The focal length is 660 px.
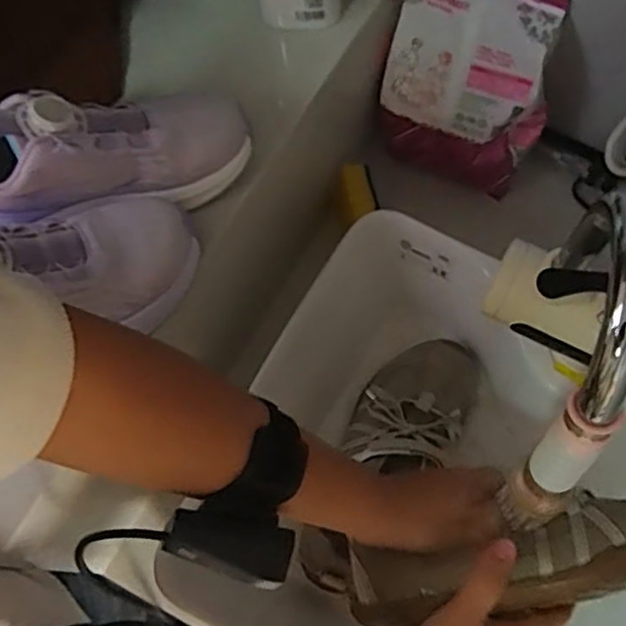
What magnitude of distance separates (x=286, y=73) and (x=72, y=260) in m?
0.27

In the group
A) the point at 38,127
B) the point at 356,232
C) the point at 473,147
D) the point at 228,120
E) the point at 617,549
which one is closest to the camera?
the point at 617,549

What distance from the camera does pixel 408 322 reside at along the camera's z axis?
26.38 inches

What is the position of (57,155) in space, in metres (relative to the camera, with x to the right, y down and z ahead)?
(-0.166, -0.103, 0.470)

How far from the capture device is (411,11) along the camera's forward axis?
2.211ft

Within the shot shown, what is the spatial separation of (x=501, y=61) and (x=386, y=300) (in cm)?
26.9

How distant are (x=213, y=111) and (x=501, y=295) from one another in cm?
25.9

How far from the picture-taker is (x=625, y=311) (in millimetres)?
310

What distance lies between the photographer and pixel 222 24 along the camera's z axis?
0.63 metres

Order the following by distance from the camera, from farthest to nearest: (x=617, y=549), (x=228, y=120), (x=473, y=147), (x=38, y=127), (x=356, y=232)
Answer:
(x=473, y=147) > (x=356, y=232) > (x=228, y=120) > (x=38, y=127) > (x=617, y=549)

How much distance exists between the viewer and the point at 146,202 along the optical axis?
0.50 metres

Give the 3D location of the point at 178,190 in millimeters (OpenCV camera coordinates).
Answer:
(-102, -93, 534)

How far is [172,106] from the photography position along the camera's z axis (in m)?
0.54

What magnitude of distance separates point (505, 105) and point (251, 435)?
1.524ft

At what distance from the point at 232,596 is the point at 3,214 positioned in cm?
34.8

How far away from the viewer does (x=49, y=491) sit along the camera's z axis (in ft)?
1.58

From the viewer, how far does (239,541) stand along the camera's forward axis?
1.244ft

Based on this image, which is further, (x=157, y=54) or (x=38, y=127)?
(x=157, y=54)

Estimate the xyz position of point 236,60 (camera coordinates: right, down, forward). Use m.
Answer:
(-0.065, -0.223, 0.617)

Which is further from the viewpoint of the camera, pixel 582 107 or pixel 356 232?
pixel 582 107

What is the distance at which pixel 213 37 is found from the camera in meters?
0.63

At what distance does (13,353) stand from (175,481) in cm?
12.0

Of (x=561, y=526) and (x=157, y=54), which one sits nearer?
(x=561, y=526)
